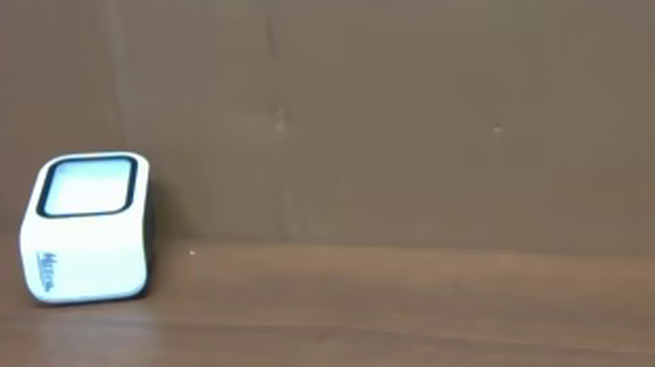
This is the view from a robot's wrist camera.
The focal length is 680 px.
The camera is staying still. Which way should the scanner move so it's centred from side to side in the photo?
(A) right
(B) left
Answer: A
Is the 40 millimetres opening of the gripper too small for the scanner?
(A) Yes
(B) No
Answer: A
